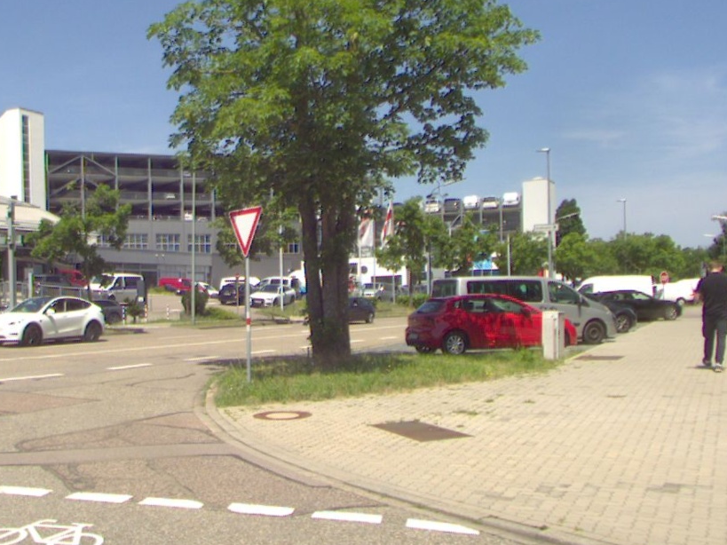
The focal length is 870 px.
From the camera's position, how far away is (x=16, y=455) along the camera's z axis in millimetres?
8321

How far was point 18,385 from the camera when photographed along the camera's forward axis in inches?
591

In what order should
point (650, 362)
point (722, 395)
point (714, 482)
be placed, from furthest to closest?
point (650, 362) > point (722, 395) > point (714, 482)

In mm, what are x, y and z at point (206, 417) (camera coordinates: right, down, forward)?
(-2124, 1895, 11606)

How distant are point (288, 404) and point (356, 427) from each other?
235 centimetres

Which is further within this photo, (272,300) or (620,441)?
(272,300)

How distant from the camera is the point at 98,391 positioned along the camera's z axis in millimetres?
14330

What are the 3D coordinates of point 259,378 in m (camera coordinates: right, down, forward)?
(-1.81, 1.76, 15.02)

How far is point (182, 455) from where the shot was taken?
8.69 metres

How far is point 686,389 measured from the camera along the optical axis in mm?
13863

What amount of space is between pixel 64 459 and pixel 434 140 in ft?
38.0

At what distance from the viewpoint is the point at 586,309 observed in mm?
25479

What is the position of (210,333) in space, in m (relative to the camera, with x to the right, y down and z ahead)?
(-6.34, 2.43, 35.82)

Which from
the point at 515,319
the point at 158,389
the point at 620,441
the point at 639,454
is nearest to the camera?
the point at 639,454

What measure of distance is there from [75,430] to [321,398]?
160 inches

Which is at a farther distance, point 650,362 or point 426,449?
point 650,362

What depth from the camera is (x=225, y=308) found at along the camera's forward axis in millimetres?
58110

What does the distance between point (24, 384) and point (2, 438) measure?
6.17 m

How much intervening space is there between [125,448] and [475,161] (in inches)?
436

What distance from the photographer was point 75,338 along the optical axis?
3095 cm

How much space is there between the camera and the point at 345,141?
1468 centimetres

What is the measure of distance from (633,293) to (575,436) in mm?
53679
